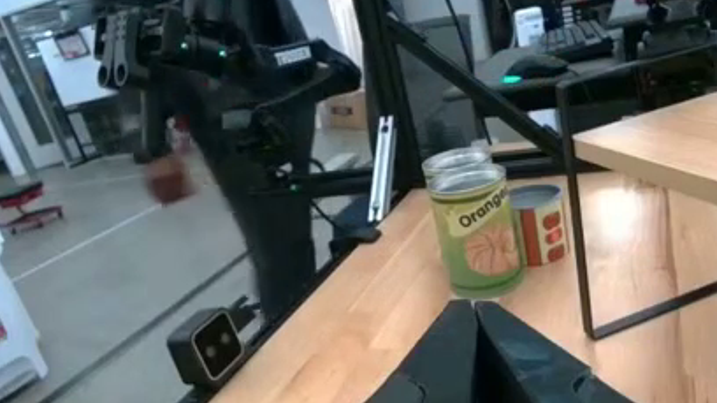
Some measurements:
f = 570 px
| viewer distance to the spot at pixel (512, 294) | 466 millimetres |
| the spot at pixel (164, 301) to the spot at pixel (666, 18) straight line | 2628 millimetres |
| depth at the spot at pixel (707, 97) | 342 millimetres |
| Euclidean distance the spot at pixel (698, 398) to the spot at pixel (55, 250) | 4482 millimetres |
